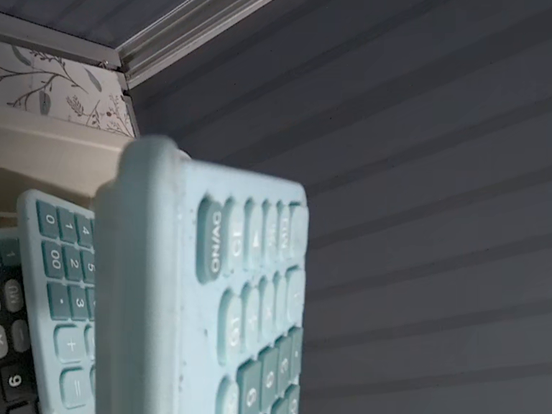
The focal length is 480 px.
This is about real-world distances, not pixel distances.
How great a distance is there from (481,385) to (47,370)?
1.586ft

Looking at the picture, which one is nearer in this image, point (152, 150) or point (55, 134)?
point (152, 150)

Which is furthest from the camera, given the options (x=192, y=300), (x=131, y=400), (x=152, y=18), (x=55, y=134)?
(x=152, y=18)

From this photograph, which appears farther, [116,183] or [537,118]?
[537,118]

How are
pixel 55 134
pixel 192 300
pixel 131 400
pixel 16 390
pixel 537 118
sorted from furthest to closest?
pixel 537 118
pixel 55 134
pixel 16 390
pixel 192 300
pixel 131 400

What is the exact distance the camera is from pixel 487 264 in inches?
21.82

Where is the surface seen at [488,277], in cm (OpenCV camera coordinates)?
(19.7, 7.1, 55.5)

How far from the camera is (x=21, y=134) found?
0.713 feet

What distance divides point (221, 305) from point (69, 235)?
0.173m

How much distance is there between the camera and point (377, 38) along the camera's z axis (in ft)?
1.874

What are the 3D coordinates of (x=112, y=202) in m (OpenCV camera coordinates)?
(-0.023, -0.001, 0.067)

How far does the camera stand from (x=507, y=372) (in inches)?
21.79

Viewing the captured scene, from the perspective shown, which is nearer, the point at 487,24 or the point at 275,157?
the point at 487,24

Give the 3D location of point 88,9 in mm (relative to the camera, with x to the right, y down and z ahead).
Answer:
(-204, -200, 519)

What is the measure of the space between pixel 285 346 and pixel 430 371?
459 mm

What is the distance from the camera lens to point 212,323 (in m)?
0.098

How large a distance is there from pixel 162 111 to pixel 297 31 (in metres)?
0.187

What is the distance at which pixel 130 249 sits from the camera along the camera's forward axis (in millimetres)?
64

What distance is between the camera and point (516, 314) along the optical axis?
0.549 m

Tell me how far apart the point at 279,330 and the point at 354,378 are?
47.9 cm

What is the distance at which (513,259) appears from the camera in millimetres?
547

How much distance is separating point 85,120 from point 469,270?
417 mm

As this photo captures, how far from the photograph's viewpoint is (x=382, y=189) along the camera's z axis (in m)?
0.578
